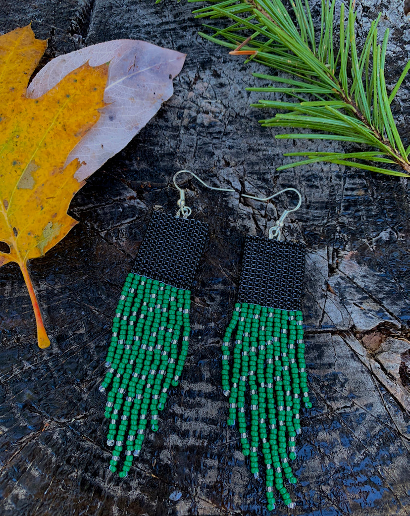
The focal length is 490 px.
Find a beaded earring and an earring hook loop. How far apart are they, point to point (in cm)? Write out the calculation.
Beaded earring: at (268, 355), depth ≈ 15.9 cm
Earring hook loop: at (181, 200), depth ≈ 16.3 cm
Difference across the image ≈ 5.8 cm
Depth difference = 16.3 − 15.9 = 0.4 cm
Distance = √(difference across the image² + depth difference²) = √(5.8² + 0.4²) = 5.8 cm
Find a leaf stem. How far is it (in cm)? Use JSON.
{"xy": [36, 308], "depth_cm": 14.9}
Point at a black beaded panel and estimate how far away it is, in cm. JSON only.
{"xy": [171, 249], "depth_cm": 16.4}
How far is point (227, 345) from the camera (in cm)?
15.6
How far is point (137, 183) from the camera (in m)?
0.164
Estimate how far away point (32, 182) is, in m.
0.149
